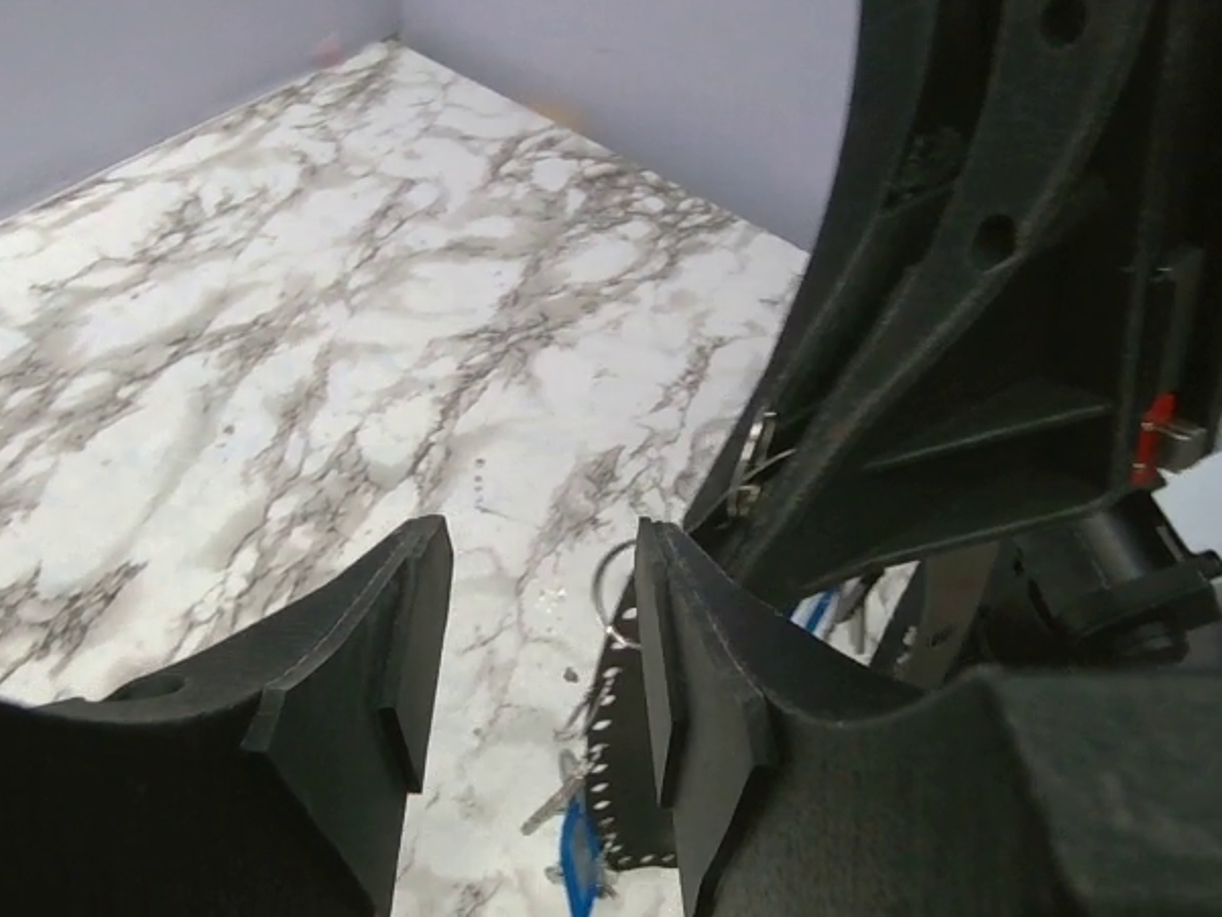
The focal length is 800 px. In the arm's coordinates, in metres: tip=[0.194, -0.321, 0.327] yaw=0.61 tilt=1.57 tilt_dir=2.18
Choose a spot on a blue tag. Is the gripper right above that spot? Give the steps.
Blue tag: pixel (578, 846)
Where the gripper would land: (484, 881)
Offset right in the image ≈ 0.022 m
Offset up in the image ≈ -0.026 m (measured in the arm's xy plane; from this camera angle, the point appears above the landing spot)
Image right, in the arm's axes = (cos(yaw), sin(yaw)) = (cos(0.61), sin(0.61)) = (0.820, 0.573)
Image up, in the arm's axes = (-sin(yaw), cos(yaw)) = (-0.573, 0.820)
Move = offset right * image right + offset up * image up = 0.022 * (0.820, 0.573) + (-0.026) * (-0.573, 0.820) = (0.033, -0.009) m
Goal = tip + move = (0.194, -0.321) + (0.033, -0.009) = (0.227, -0.330) m
Length of the move = sqrt(0.033^2 + (-0.009)^2) = 0.034 m
Lined up (within 0.02 m)? 0.034 >= 0.02, so no
